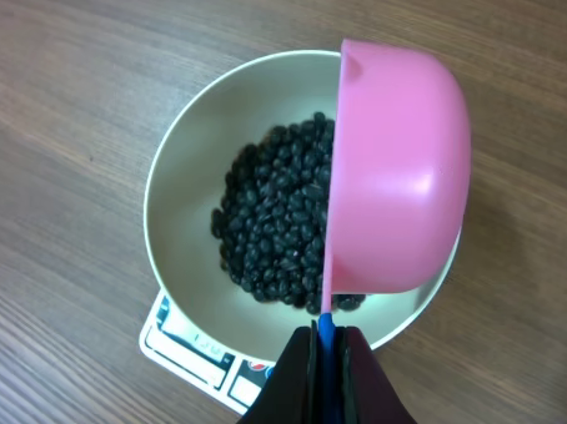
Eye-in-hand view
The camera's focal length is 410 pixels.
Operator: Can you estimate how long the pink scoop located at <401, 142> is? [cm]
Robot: 6.1
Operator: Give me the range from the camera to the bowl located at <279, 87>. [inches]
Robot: 9.6
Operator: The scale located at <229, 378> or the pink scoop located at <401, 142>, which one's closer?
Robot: pink scoop
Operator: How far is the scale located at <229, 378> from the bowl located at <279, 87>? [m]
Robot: 0.198
